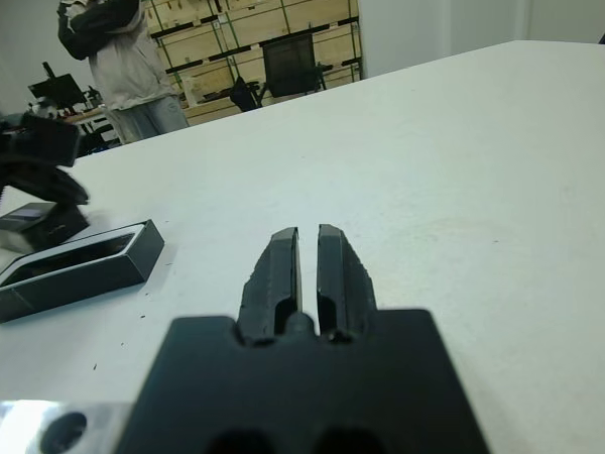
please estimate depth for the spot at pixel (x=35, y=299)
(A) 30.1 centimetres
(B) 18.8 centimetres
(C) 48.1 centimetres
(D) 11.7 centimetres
(B)
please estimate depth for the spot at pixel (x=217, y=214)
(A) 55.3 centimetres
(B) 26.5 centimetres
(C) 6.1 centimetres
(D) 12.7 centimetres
(B)
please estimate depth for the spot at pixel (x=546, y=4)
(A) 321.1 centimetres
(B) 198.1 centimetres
(B)
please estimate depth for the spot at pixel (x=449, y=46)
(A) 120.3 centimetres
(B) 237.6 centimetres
(B)
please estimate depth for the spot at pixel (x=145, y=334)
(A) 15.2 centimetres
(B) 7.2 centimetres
(A)
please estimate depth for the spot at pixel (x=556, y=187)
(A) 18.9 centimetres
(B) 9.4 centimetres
(A)
